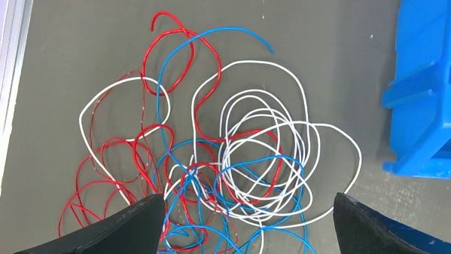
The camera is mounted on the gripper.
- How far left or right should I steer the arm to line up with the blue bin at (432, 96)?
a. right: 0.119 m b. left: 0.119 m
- a
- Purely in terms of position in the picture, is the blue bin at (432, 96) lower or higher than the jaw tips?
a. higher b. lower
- a
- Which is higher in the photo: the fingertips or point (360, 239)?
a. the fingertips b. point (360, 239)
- a
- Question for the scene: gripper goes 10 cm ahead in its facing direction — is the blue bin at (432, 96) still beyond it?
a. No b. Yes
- a
